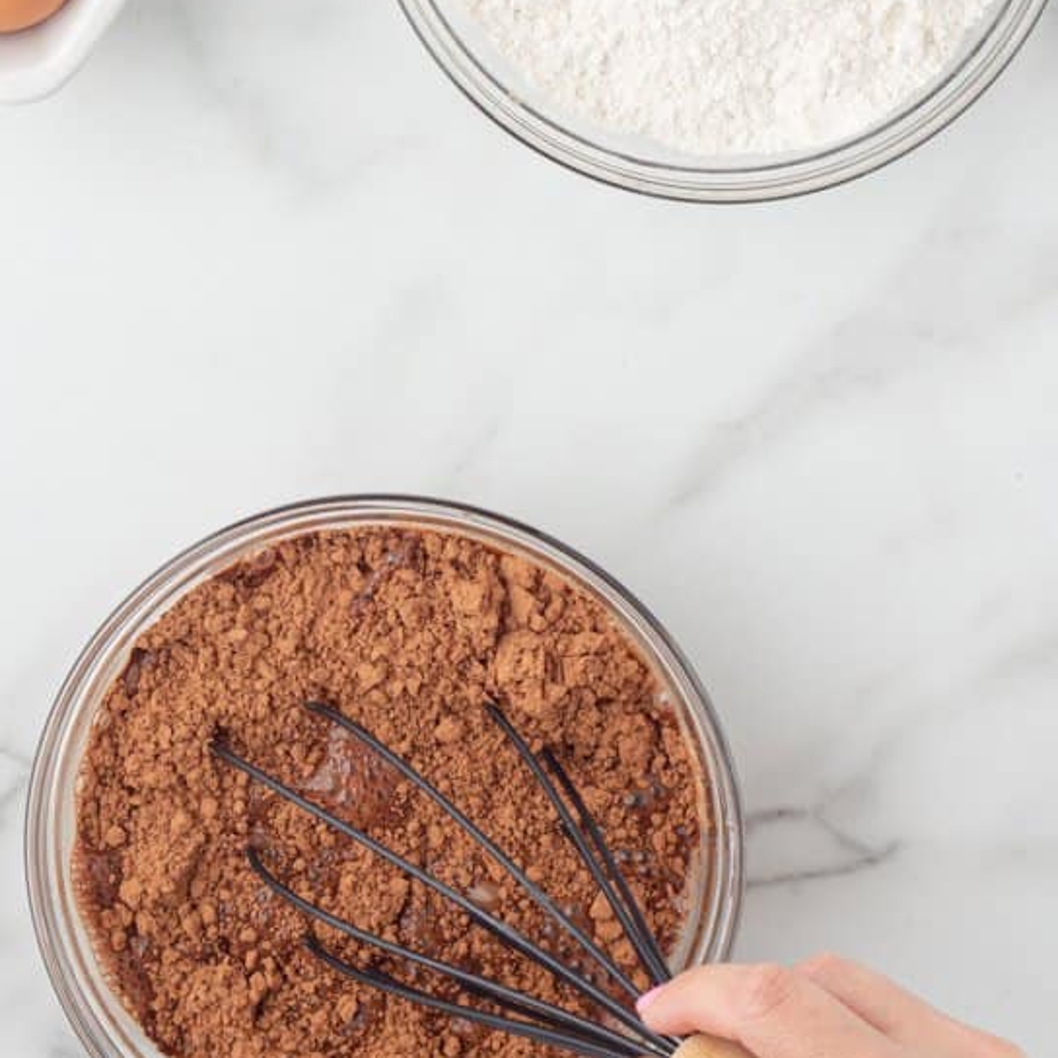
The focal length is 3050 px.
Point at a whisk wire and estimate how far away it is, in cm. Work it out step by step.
Pixel: (473, 985)
Edges: (216, 738), (673, 1041)
Apparent span = sqrt((673 - 216)^2 + (1041 - 738)^2) = 548 px
Real span: about 12.8 cm
Depth = focal length * real span / apparent span = 3050 * 12.8 / 548 = 71.2 cm
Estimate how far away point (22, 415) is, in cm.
79.6
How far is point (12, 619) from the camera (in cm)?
79.7
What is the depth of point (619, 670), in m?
0.743
